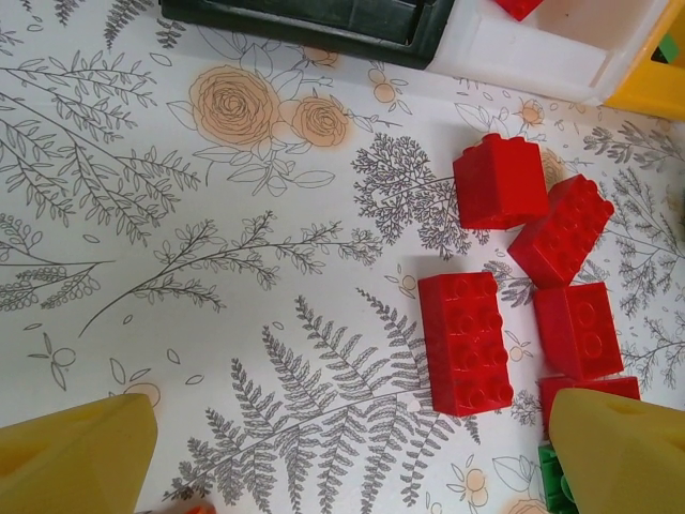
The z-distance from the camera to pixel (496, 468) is 20.5 centimetres.
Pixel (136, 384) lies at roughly 15.5 centimetres from the camera.
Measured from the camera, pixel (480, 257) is 22.6 centimetres away.
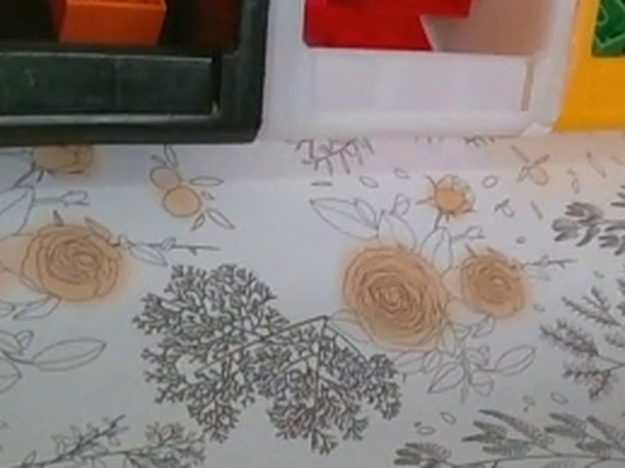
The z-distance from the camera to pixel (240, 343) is 29.4 centimetres.
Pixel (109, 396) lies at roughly 27.0 centimetres from the camera.
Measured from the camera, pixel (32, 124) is 27.4 centimetres away.
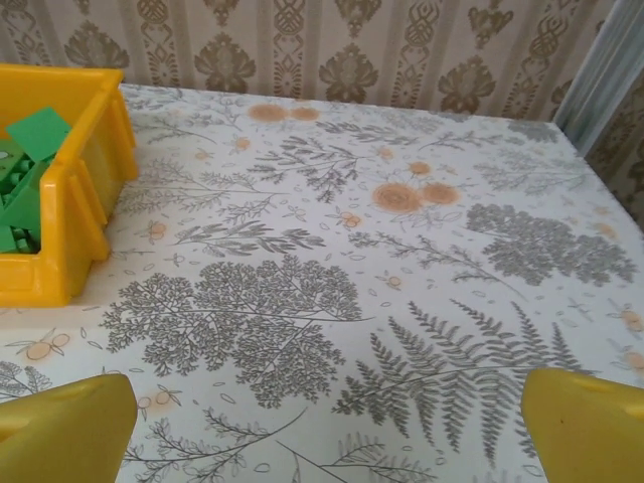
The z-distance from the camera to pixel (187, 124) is 39.4 centimetres.
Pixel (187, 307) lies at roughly 24.3 centimetres from the camera.
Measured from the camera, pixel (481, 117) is 46.3 centimetres away.
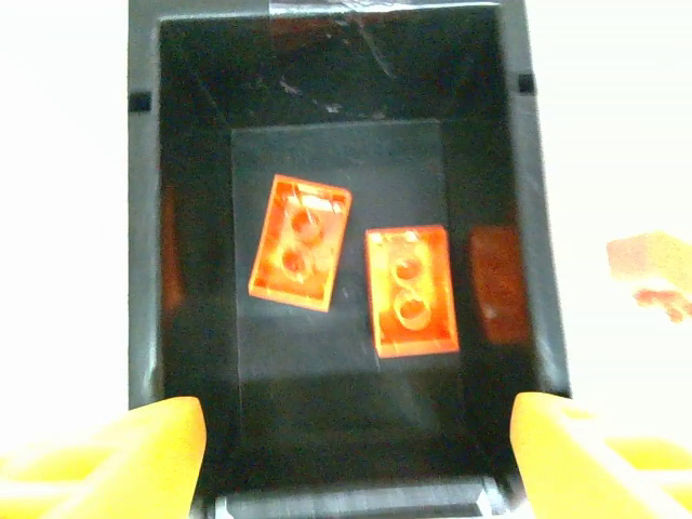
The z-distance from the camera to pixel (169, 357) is 11.7 centimetres.
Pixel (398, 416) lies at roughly 18.3 centimetres from the camera.
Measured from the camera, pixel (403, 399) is 18.4 centimetres away.
